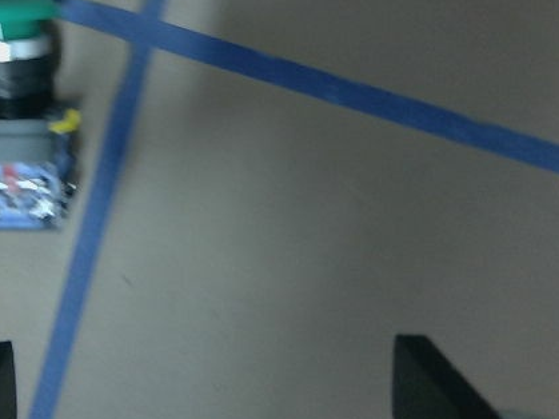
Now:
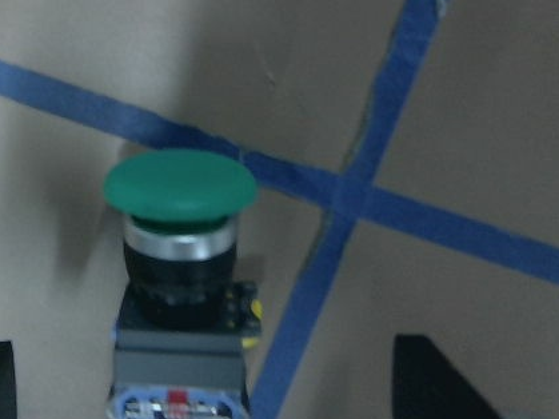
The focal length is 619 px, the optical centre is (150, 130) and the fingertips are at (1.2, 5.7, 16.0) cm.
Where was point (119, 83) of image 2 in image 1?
out of view
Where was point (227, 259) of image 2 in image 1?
[43, 65]
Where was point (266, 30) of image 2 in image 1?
out of view
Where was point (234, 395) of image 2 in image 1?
[49, 168]
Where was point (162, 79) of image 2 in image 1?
out of view
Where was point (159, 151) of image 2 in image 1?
out of view
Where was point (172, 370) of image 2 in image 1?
[4, 150]
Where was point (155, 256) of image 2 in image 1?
out of view
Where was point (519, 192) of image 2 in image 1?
[269, 21]
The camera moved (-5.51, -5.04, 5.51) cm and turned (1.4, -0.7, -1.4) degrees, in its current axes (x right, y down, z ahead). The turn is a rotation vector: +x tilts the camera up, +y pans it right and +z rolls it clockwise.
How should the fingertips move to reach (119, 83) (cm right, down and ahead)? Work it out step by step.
In image 1: out of view, so can't triangulate
Depth ≈ 17.7 cm
Right of the camera = (x − centre x) × depth ÷ focal length = (119 − 150) × 17.7 ÷ 619 = -0.9 cm
Down from the camera = (y − centre y) × depth ÷ focal length = (83 − 130) × 17.7 ÷ 619 = -1.3 cm
Offset = (right, down, depth) − fingertips = (-0.9, -1.3, 17.7) − (1.2, 5.7, 16.0) = (-2.1, -7.0, 1.7) cm
If I closed now, would that point be between the fingertips? no
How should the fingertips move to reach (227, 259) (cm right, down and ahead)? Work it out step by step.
In image 1: (43, 65)
Lens distortion: small
Corrected for the turn = (43, 65) rotated by (-1.4, 0.7, 1.4) degrees = (52, 78)
Shift in y = 78 − 259 = -181 px
Pixels from centre = 78 − 130 = -52 px
Depth = (focal length × move down − pixels from centre × move ahead) ÷ shift = (619 × (-5.04) − (-52) × 5.51) ÷ (-181) = (-3119.76 − (-286.52)) ÷ (-181) = -2833.24 ÷ (-181) = 15.7 cm
Right of the camera = (x − centre x) × depth ÷ focal length = (227 − 150) × 15.7 ÷ 619 = 2.0 cm
Down from the camera = (y − centre y) × depth ÷ focal length = (259 − 130) × 15.7 ÷ 619 = 3.3 cm
Offset = (right, down, depth) − fingertips = (2.0, 3.3, 15.7) − (1.2, 5.7, 16.0) = (0.8, -2.4, -0.3) cm
If I closed now, would that point be between the fingertips? no
